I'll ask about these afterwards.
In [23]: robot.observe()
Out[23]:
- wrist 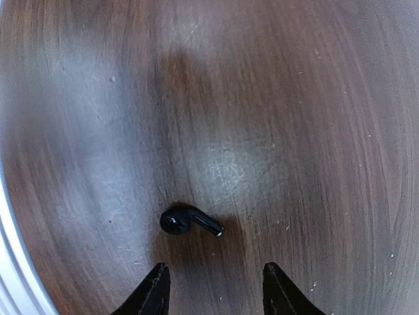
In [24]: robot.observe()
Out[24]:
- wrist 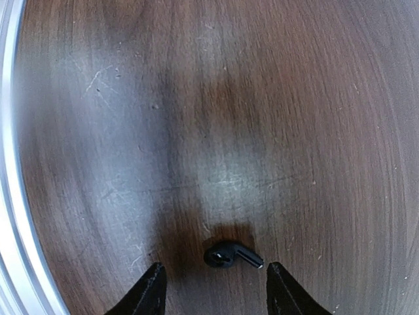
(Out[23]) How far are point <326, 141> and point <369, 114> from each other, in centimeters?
Around 4.7 cm, point to point.
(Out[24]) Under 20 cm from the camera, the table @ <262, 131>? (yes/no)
yes
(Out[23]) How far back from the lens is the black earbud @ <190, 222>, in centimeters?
That's 11.5 cm.
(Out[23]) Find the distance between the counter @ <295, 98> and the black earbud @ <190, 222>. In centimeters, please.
About 9.1 cm.
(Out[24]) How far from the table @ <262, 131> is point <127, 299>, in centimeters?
Straight line: 9.7 cm.
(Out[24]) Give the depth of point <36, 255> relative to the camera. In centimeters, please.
9.7 cm from the camera.
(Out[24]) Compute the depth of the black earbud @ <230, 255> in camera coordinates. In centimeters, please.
It's roughly 10.2 cm from the lens.
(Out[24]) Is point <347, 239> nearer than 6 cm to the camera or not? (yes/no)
no
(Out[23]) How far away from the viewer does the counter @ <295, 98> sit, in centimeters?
Its depth is about 12.0 cm.
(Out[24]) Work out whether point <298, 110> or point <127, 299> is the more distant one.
That would be point <298, 110>.
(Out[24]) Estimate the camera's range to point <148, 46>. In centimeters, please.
The camera is 10.5 cm from point <148, 46>.
